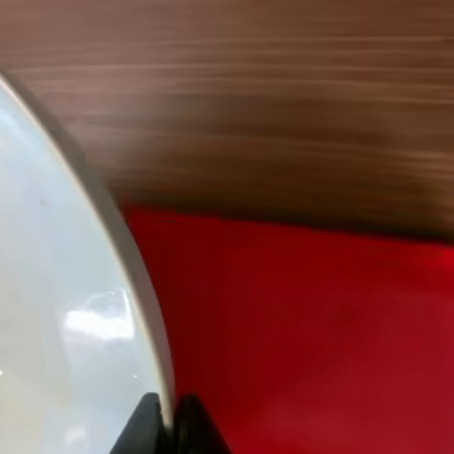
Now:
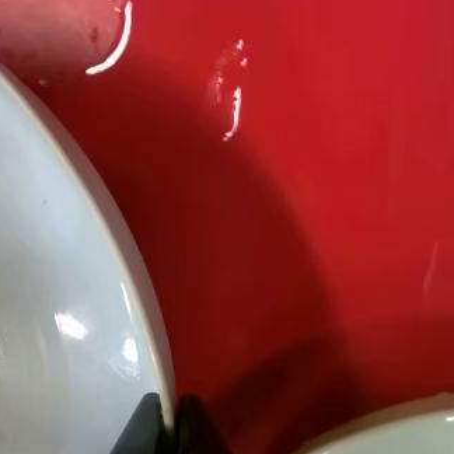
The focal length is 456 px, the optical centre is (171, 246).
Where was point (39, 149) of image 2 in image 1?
moved
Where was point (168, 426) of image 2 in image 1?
on the gripper
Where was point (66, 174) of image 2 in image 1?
moved
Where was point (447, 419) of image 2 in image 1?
out of view
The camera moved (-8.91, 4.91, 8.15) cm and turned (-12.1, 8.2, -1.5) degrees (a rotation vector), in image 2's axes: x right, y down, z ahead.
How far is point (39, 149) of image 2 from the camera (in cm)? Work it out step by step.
Same point in image 1: it moved, so can't triangulate
Depth by eye ≈ 9.0 cm
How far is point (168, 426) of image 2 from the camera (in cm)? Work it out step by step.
Same point in image 1: it moves with the camera, so can't triangulate
Depth by eye ≈ 8.2 cm
